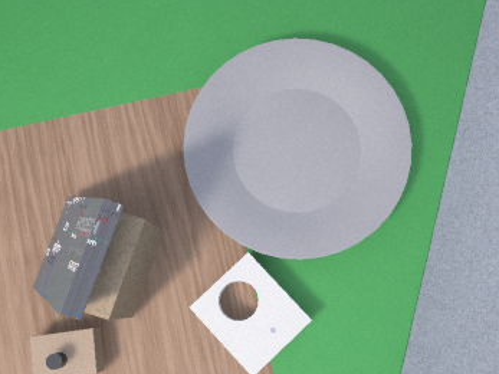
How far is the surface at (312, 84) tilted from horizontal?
about 16°
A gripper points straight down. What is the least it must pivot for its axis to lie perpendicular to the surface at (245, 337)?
about 0°
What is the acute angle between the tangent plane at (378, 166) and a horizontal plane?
about 18°
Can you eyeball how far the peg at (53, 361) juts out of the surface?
about 1.4 cm
